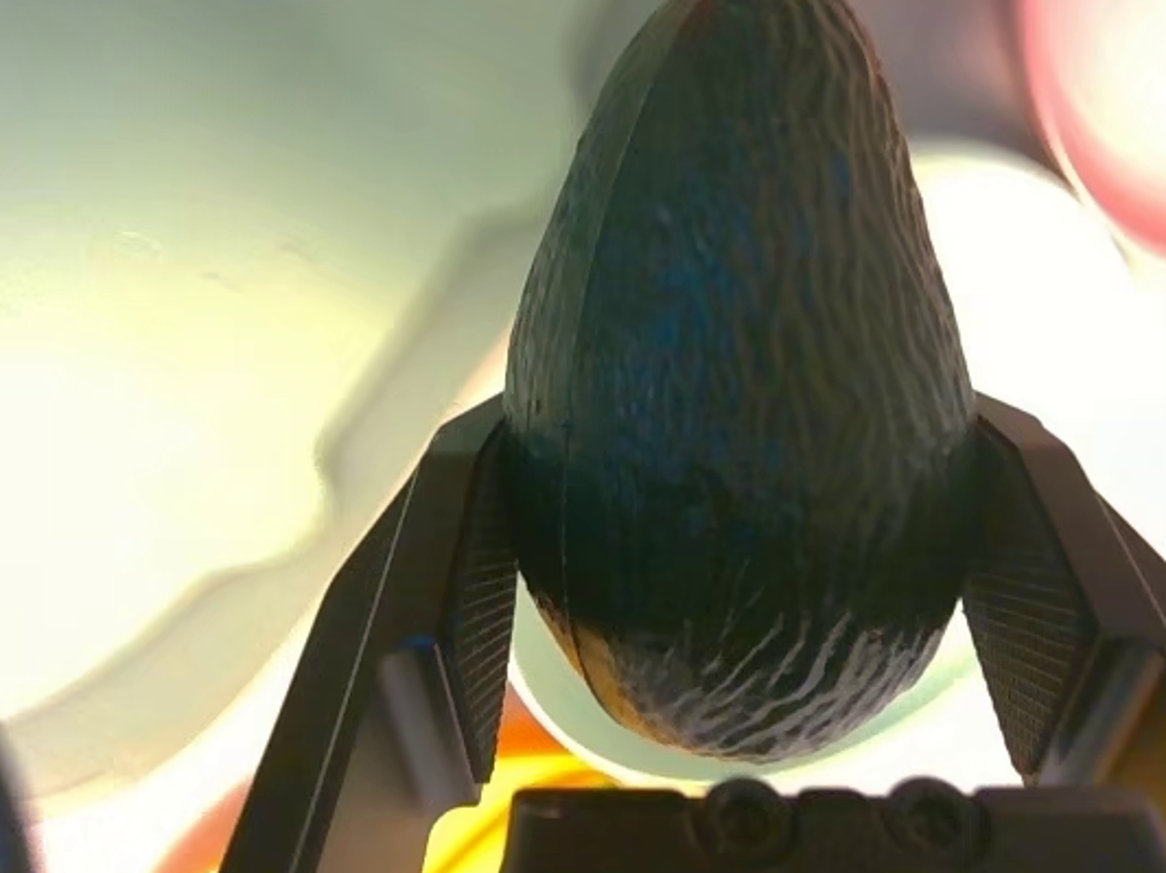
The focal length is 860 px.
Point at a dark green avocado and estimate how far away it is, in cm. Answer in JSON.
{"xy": [740, 401], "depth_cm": 9.0}
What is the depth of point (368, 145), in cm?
17.6
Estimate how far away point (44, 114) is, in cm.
15.6
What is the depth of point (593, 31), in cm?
18.2
